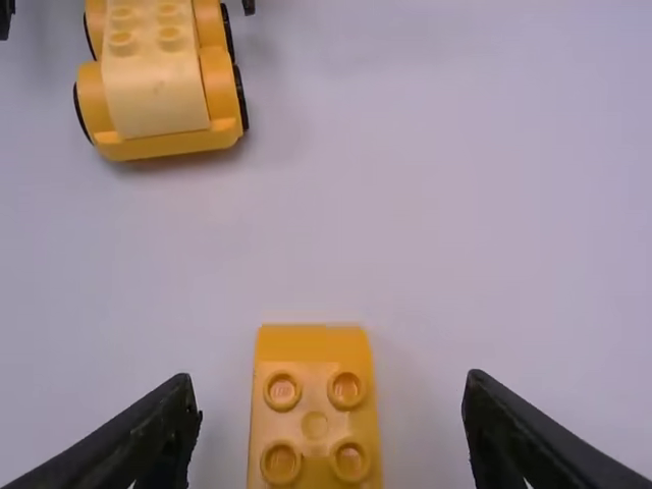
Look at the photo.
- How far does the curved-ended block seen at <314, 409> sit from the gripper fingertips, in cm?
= 0.5
